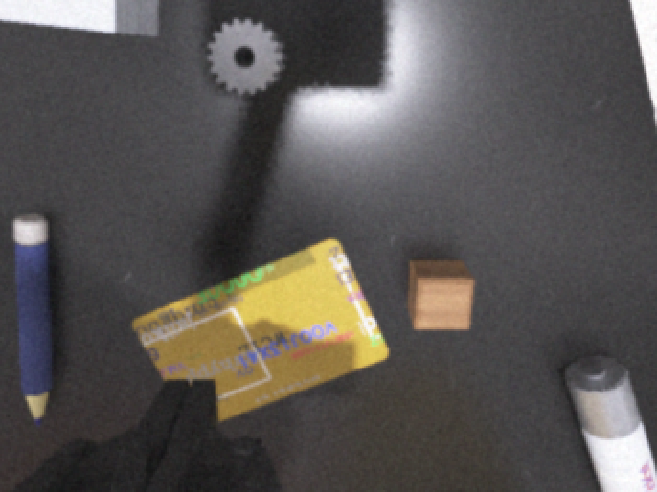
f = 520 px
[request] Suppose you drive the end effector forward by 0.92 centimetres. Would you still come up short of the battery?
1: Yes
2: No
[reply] 1
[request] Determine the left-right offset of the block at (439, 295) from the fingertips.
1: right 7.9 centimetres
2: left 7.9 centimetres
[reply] 1
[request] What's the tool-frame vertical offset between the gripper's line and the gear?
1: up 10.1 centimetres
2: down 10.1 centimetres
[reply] 1
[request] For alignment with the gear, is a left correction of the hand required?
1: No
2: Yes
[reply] 1
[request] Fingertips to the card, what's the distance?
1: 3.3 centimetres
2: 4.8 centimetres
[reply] 2
